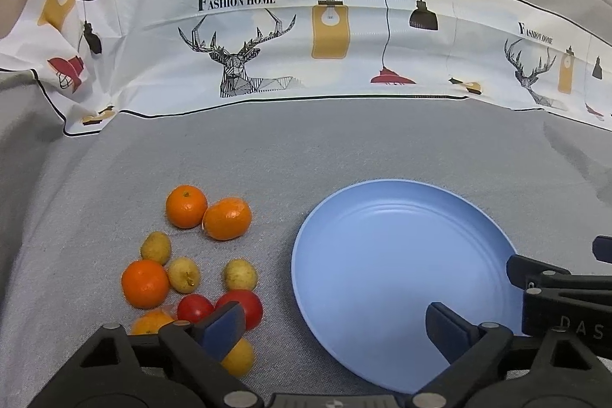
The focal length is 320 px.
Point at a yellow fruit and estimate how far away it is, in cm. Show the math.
Position in the image: (238, 274)
Edge pixels: (223, 274), (257, 274)
Apparent size = 257 − 223 = 34 px
True size ≈ 2.6 cm
Distance from the camera = focal length × true size / apparent size = 320 × 2.6 / 34 = 24.5 cm
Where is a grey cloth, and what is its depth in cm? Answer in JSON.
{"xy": [557, 182], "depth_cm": 38.7}
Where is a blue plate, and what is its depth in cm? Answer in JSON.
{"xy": [385, 248], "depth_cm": 28.0}
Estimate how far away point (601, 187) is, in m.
0.391
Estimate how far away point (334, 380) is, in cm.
20.6
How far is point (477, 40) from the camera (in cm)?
52.0
